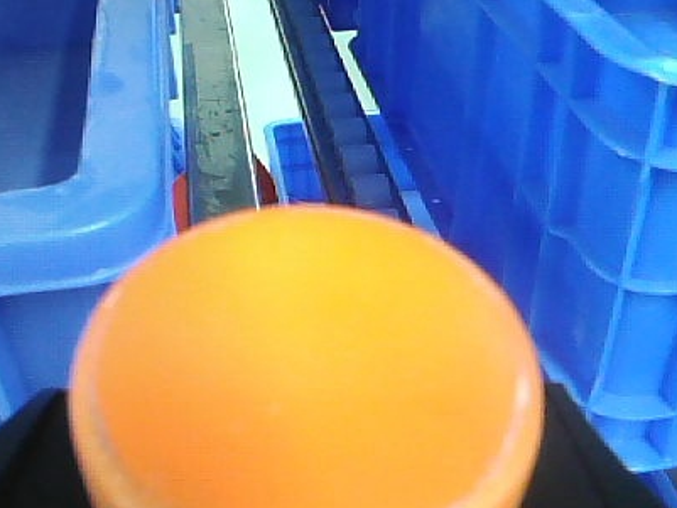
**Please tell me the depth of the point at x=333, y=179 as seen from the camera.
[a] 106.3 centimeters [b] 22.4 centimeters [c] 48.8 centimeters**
c

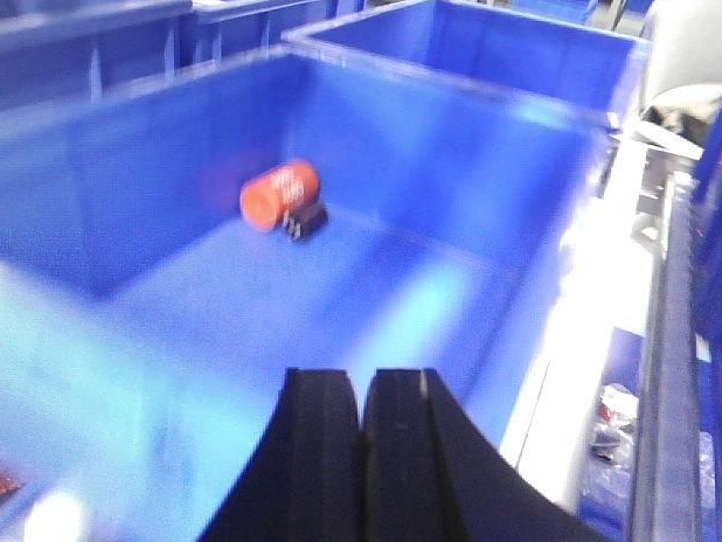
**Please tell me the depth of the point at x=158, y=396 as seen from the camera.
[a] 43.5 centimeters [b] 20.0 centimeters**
b

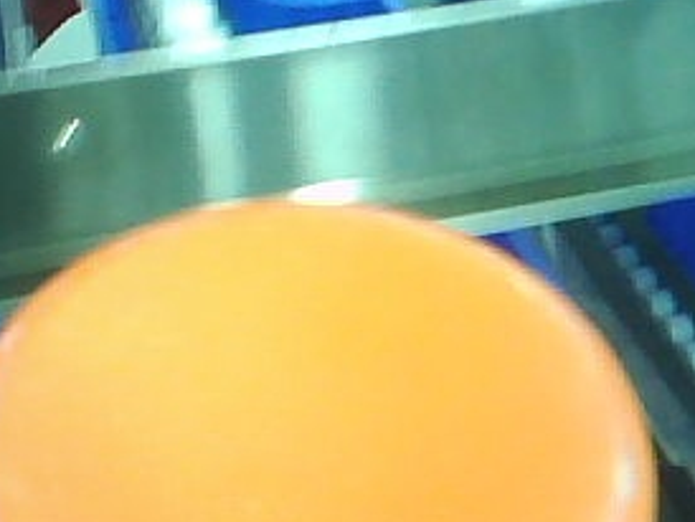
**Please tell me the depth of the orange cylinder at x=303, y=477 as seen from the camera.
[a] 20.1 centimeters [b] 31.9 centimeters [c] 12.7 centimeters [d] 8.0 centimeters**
d

